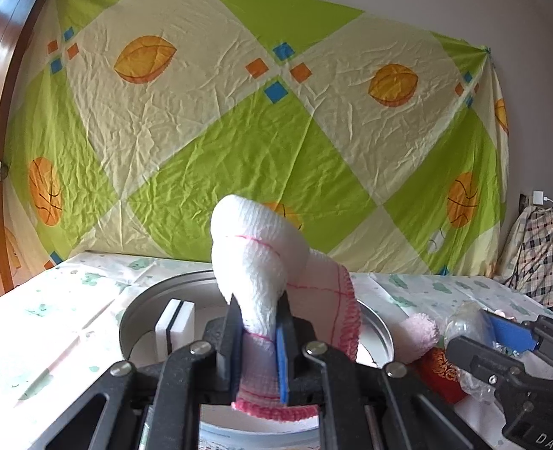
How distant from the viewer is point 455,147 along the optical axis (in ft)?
1.813

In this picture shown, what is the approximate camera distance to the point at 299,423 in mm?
172

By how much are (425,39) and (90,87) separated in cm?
85.0

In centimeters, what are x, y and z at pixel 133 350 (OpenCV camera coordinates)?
(-14.6, 12.9, 21.6)

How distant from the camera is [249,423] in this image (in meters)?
0.167

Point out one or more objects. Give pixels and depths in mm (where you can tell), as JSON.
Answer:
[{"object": "white sponge", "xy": [175, 324], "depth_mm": 215}, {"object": "round metal tin", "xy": [141, 316], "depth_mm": 243}, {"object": "checked bag", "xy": [551, 248]}]

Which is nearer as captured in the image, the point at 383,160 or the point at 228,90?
the point at 228,90

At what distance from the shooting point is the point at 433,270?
621 mm

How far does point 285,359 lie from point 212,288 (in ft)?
0.949

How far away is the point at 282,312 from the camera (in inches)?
3.84

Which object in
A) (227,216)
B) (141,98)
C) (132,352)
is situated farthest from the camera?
(141,98)

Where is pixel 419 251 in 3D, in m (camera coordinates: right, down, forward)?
(0.377, 0.065, 0.607)

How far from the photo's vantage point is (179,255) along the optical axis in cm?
52.8

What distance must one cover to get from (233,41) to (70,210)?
523mm

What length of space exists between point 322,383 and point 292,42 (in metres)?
0.583

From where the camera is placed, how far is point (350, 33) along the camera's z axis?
18.19 inches

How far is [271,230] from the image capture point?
12.4 cm
